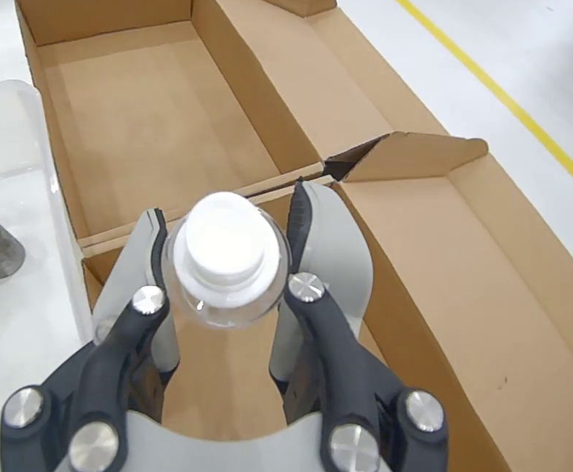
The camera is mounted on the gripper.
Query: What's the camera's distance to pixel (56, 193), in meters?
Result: 0.21 meters
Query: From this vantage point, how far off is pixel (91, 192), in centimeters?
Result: 31 centimeters
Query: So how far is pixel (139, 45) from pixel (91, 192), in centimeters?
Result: 22 centimeters
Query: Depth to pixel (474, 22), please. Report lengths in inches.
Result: 76 inches
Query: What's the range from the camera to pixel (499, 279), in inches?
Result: 15 inches
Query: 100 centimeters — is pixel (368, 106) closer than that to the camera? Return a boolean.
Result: true
